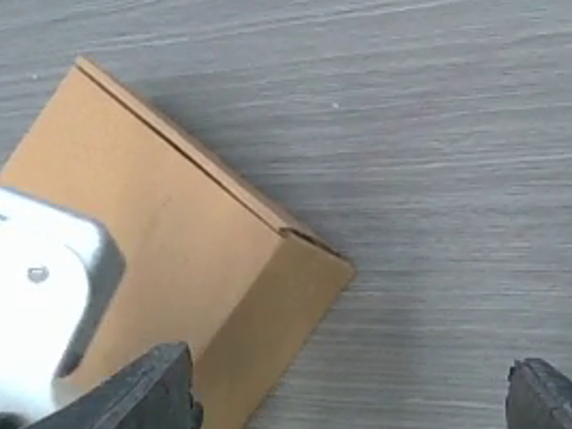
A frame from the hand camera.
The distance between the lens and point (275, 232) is 379 mm.
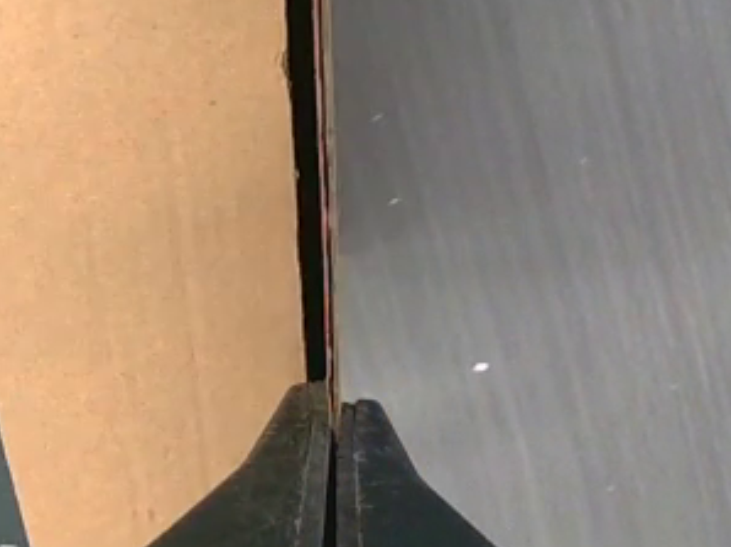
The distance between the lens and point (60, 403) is 176 mm.
